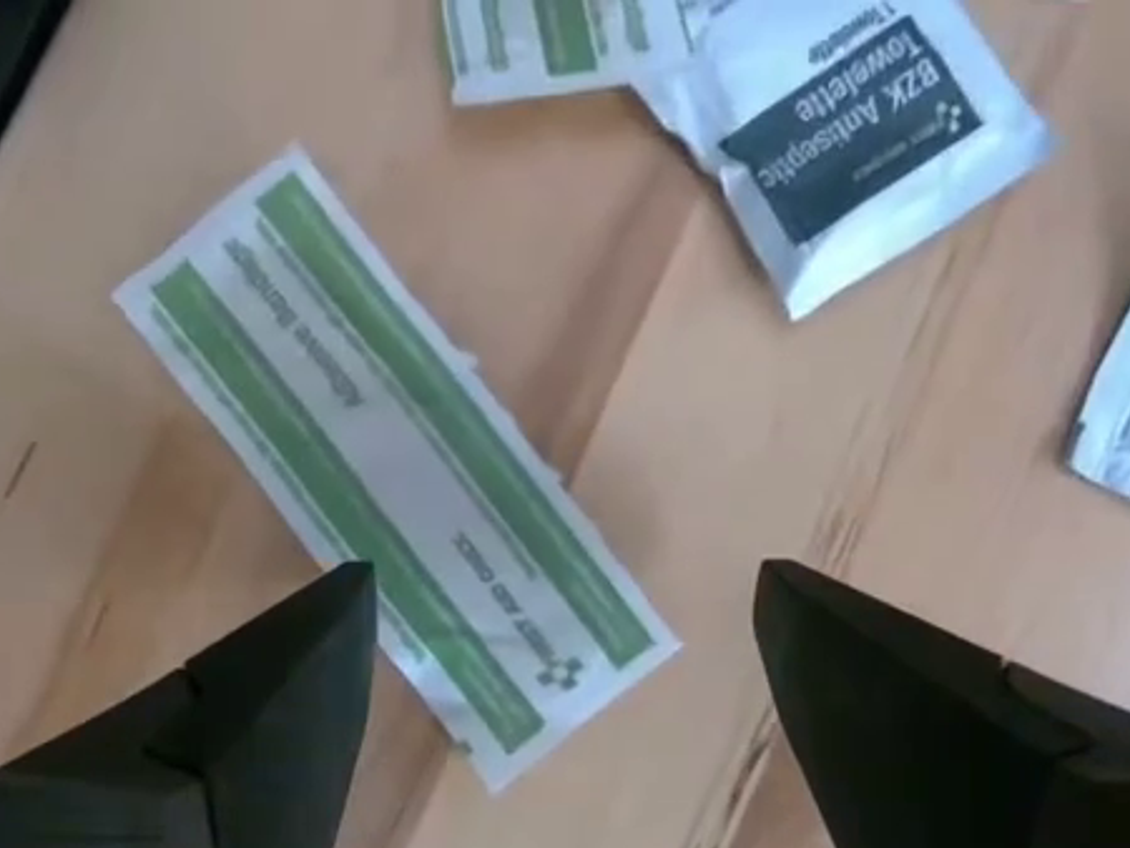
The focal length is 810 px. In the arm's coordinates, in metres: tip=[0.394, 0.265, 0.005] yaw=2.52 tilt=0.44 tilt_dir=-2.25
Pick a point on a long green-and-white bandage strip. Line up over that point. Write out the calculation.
Long green-and-white bandage strip: pixel (392, 525)
Where the gripper would land: (571, 582)
Gap right in the picture ≈ -0.025 m
Gap up in the picture ≈ 0.008 m
Picture right, in the arm's axes = (cos(yaw), sin(yaw)) = (cos(2.52), sin(2.52)) = (-0.813, 0.582)
Picture up, in the arm's axes = (-sin(yaw), cos(yaw)) = (-0.582, -0.813)
Move = gap right * picture right + gap up * picture up = -0.025 * (-0.813, 0.582) + 0.008 * (-0.582, -0.813) = (0.016, -0.021) m
Goal = tip + move = (0.394, 0.265) + (0.016, -0.021) = (0.410, 0.244) m
Distance to move = sqrt(0.016^2 + (-0.021)^2) = 0.026 m
Already lined up (within 0.02 m)? 0.026 >= 0.02, so no
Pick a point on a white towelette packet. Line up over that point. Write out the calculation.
White towelette packet: pixel (877, 126)
Where the gripper would land: (571, 582)
Gap right in the picture ≈ 0.046 m
Gap up in the picture ≈ 0.068 m
Picture right, in the arm's axes = (cos(yaw), sin(yaw)) = (cos(2.52), sin(2.52)) = (-0.813, 0.582)
Picture up, in the arm's axes = (-sin(yaw), cos(yaw)) = (-0.582, -0.813)
Move = gap right * picture right + gap up * picture up = 0.046 * (-0.813, 0.582) + 0.068 * (-0.582, -0.813) = (-0.077, -0.029) m
Goal = tip + move = (0.394, 0.265) + (-0.077, -0.029) = (0.317, 0.236) m
Distance to move = sqrt((-0.077)^2 + (-0.029)^2) = 0.082 m
Already lined up (within 0.02 m)? 0.082 >= 0.02, so no
